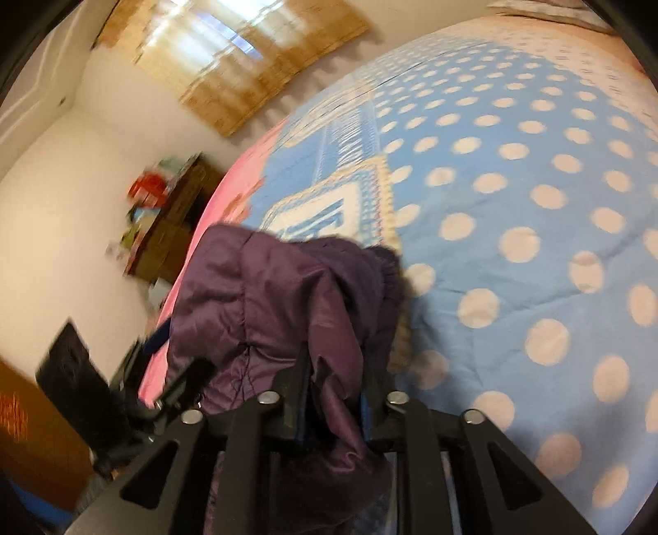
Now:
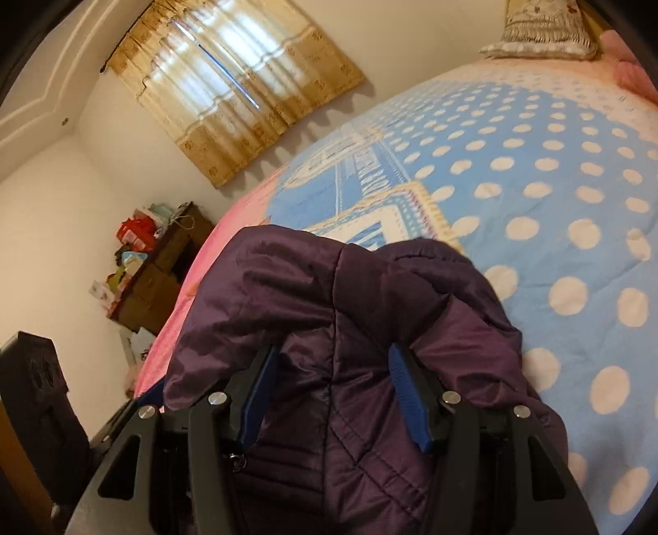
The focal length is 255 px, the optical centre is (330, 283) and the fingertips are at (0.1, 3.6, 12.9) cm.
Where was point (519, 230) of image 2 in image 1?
[453, 228]
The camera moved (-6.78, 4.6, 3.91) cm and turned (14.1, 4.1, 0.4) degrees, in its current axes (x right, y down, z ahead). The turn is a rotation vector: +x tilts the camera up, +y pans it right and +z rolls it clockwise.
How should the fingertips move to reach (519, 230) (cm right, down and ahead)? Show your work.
Same point in image 1: (453, 228)
Lens distortion: too large to triangulate
Depth by eye ~ 16.5 cm
Right of the camera ~ 15.7 cm
Down from the camera ~ -4.4 cm
Offset = (right, down, depth) - fingertips = (15.7, -4.4, 16.5) - (0.1, 3.6, 12.9) = (15.6, -8.0, 3.6) cm
Is that point where the fingertips would close? no
